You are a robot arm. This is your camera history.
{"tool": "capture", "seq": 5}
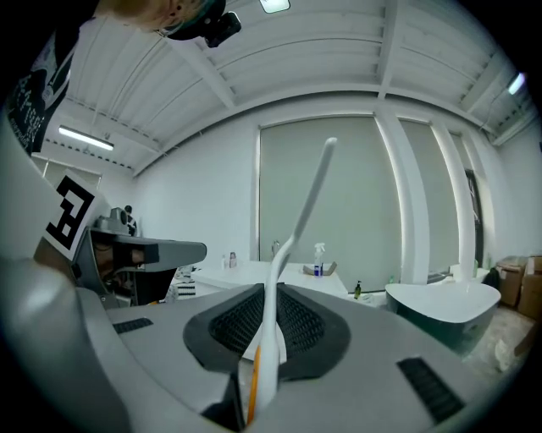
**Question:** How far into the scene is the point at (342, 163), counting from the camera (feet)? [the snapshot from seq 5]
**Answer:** 4.1 feet

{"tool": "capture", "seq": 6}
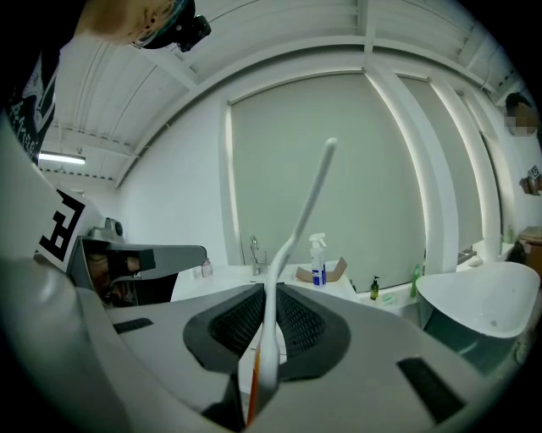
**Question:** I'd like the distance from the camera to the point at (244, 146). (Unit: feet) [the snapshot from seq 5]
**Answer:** 4.6 feet

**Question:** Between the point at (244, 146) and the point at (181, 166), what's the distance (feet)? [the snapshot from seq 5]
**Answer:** 4.0 feet

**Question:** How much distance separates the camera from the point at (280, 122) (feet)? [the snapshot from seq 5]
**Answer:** 4.9 feet

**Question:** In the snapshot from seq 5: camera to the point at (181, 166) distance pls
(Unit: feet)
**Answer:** 5.8 feet

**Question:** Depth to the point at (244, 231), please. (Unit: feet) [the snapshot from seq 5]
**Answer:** 4.2 feet

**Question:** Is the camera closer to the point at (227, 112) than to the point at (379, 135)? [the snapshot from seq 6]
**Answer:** no

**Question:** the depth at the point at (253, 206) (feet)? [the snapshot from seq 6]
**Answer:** 3.5 feet

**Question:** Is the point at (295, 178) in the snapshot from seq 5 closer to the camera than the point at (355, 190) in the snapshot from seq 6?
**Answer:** no

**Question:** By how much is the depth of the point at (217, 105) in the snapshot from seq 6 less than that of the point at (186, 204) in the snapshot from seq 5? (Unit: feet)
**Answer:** 1.9 feet

